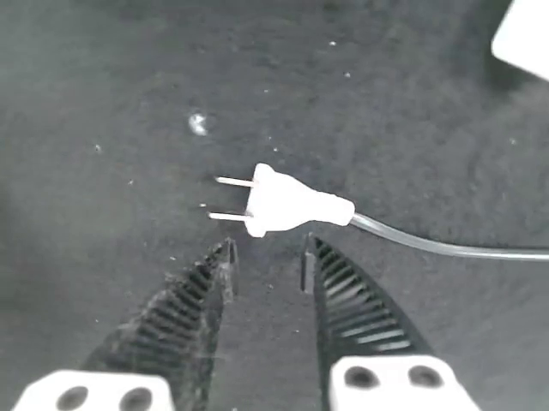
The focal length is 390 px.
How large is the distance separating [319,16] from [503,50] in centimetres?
5.6

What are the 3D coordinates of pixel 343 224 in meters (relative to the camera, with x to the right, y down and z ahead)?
(0.029, 0.010, 0.155)

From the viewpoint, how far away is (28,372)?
0.556ft

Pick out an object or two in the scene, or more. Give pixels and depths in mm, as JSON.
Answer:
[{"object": "loose two-prong plug", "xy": [288, 205], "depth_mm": 139}]

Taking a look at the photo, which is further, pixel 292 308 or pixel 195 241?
pixel 292 308

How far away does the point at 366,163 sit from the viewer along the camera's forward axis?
0.14m

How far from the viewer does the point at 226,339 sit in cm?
18.0

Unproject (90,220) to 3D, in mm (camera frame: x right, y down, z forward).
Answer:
(-63, 8, 138)

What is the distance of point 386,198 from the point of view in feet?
0.51

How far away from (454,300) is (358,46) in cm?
13.6

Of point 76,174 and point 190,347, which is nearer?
point 190,347

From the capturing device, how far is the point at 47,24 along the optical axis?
10.6cm

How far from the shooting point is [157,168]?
0.13m

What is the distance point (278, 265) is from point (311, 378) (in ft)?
0.27

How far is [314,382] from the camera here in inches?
8.20

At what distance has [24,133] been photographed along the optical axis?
120mm

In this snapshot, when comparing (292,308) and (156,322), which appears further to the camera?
(292,308)

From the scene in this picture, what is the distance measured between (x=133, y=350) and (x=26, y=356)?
11.5cm
